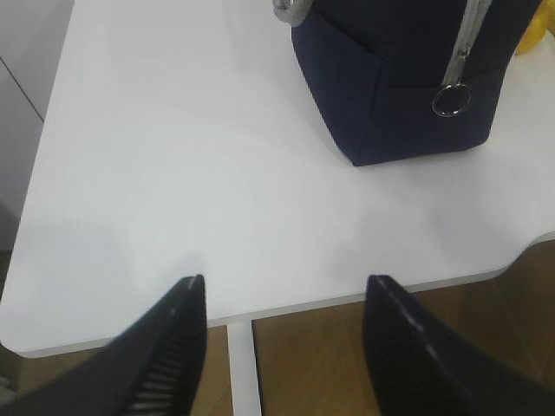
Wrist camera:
For the zipper at (469,35) to get to the grey webbing handle at (293,17), it must be dragged across the image to the left.
To line the bag at (403,74) up with the gripper, the robot's other arm would have to move it in this image to the left.
